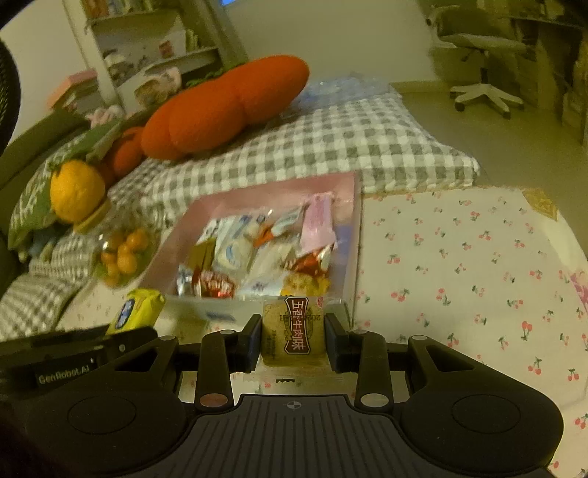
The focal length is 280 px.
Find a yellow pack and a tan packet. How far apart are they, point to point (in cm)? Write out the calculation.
Yellow pack: at (142, 309), depth ≈ 19.4 cm
Tan packet: at (293, 329), depth ≈ 12.8 cm
Offset across the image ≈ 12.3 cm
Depth offset = 19.4 − 12.8 = 6.6 cm
Distance = √(offset across the image² + depth offset²) = √(12.3² + 6.6²) = 14.0 cm
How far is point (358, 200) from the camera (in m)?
0.310
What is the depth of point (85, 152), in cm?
32.0
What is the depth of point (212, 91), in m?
0.385
